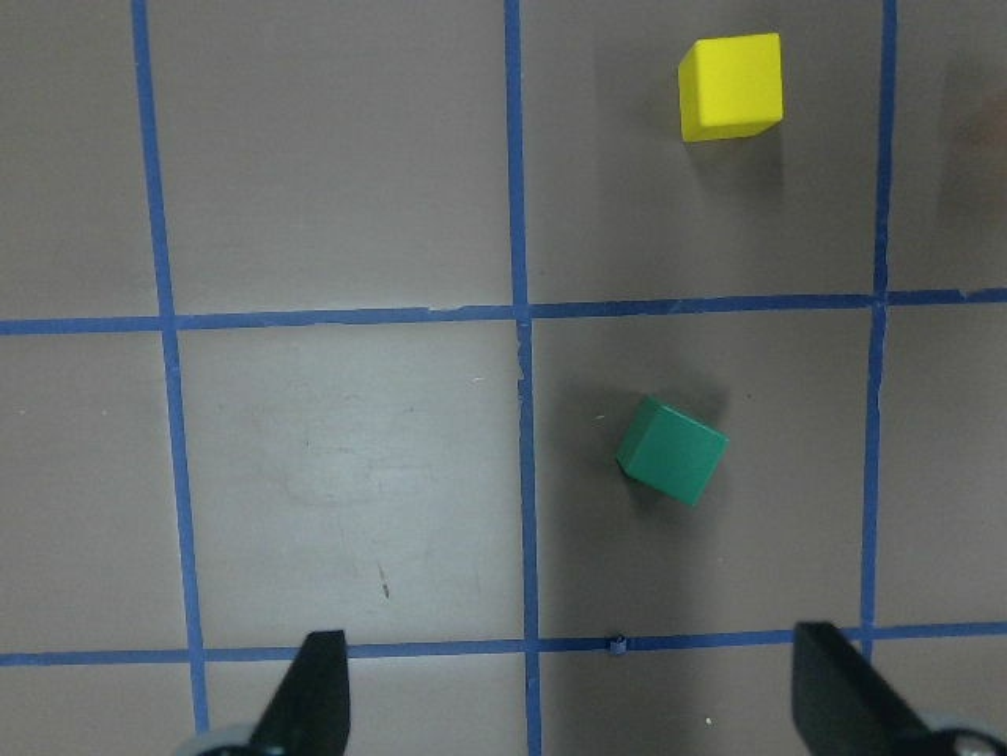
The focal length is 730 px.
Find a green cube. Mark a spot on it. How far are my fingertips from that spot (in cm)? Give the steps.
Where the fingertips would meet: pixel (564, 642), depth ≈ 16.0 cm
Green cube: pixel (669, 452), depth ≈ 45.2 cm
Ahead = object depth - fingertip depth = 45.2 - 16.0 = 29.2 cm
Right of the fingertips ≈ 8.8 cm
Down from the fingertips ≈ -1.3 cm
Distance = sqrt(ahead^2 + right^2 + down^2) = sqrt(29.2^2 + 8.8^2 + (-1.3)^2) = 30.5 cm
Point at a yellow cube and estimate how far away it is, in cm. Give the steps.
Location: (729, 74)
Edges: (680, 91), (780, 83)
Size in the image = sqrt((780 - 680)^2 + (91 - 83)^2) = 100 px
True size ≈ 5.9 cm
Distance = focal length * true size / size in the image = 730 * 5.9 / 100 = 43.1 cm
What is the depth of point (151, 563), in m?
0.513
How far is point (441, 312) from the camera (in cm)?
49.1
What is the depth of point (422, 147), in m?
0.477
